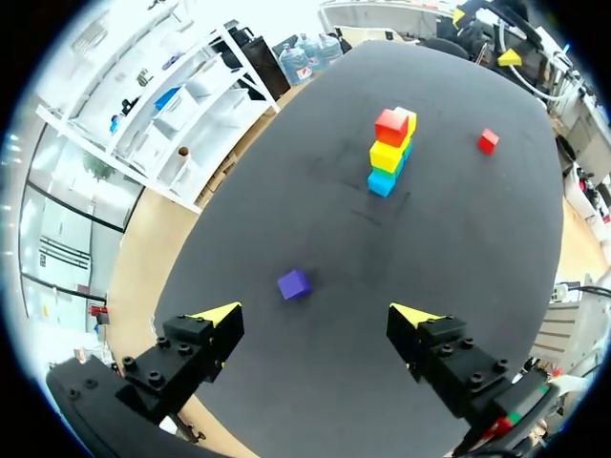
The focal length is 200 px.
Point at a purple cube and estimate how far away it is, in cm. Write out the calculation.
Location: (293, 283)
Edges: (290, 272), (299, 297)
Apparent size = sqrt((299 - 290)^2 + (297 - 272)^2) = 27 px
Real size: about 3.5 cm
Depth = focal length * real size / apparent size = 200 * 3.5 / 27 = 25.9 cm
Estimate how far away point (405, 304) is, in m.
0.230
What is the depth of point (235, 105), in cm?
124.3
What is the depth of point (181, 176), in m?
1.202
